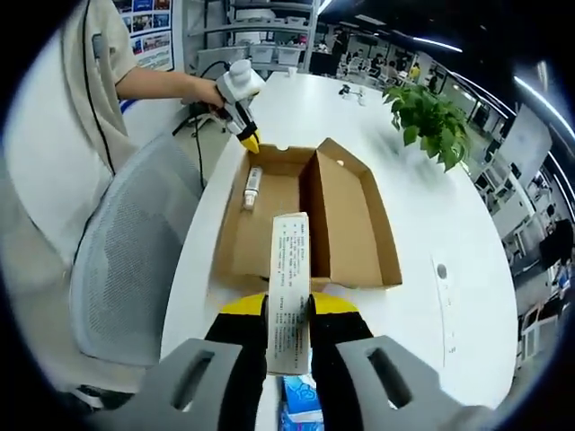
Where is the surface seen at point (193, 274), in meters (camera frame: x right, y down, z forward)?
(-0.172, 0.113, 0.300)

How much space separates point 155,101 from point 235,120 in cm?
184.4

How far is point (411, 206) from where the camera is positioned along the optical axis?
46.3 cm

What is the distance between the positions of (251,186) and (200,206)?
12.3 cm

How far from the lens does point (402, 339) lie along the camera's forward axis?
0.820 feet

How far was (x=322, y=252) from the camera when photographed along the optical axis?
28.0 centimetres

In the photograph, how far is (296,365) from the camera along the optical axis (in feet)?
0.296

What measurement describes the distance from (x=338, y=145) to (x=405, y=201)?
0.265 m

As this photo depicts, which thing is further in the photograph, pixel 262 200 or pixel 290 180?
pixel 290 180

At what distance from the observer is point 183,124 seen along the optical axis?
6.539ft

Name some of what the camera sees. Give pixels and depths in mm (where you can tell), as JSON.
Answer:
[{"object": "table", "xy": [448, 225], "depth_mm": 435}, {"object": "soft pack", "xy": [303, 400]}]

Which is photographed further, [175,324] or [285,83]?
[285,83]

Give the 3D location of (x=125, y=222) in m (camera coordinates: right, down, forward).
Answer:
(-0.284, 0.017, 0.239)

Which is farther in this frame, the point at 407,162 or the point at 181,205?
the point at 407,162

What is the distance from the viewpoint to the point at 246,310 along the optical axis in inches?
3.46

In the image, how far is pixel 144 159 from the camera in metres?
0.276

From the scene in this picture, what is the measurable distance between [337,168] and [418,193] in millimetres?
318

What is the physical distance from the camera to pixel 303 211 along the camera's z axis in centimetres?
40.8
